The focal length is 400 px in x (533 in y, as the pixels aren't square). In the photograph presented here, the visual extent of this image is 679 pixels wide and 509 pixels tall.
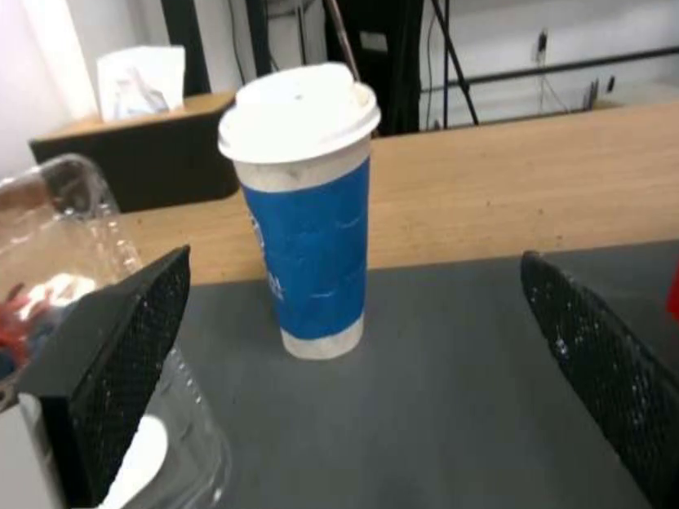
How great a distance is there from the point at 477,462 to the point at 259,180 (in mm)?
158

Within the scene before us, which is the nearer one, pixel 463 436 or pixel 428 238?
pixel 463 436

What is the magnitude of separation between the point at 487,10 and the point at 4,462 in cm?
252.7

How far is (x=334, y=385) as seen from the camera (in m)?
0.254

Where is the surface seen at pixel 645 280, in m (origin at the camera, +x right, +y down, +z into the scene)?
(0.216, 0.013, 0.288)

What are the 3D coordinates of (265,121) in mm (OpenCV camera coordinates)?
(-41, -55, 215)

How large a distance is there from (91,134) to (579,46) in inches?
102.22

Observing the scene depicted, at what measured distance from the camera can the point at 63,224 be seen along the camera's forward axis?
27.1 cm

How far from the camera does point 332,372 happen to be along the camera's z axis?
0.261 metres

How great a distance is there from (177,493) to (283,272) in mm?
103

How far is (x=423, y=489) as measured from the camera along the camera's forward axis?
0.665ft

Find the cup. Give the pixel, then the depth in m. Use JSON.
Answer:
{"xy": [301, 209], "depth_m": 0.211}

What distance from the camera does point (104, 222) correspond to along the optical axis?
10.63 inches

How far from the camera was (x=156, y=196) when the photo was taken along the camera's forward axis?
0.461 metres

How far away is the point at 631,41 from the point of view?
2264 mm

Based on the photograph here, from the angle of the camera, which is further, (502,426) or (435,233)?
(435,233)

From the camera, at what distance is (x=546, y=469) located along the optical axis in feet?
0.666

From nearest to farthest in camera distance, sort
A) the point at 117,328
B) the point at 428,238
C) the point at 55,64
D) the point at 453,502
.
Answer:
1. the point at 117,328
2. the point at 453,502
3. the point at 428,238
4. the point at 55,64
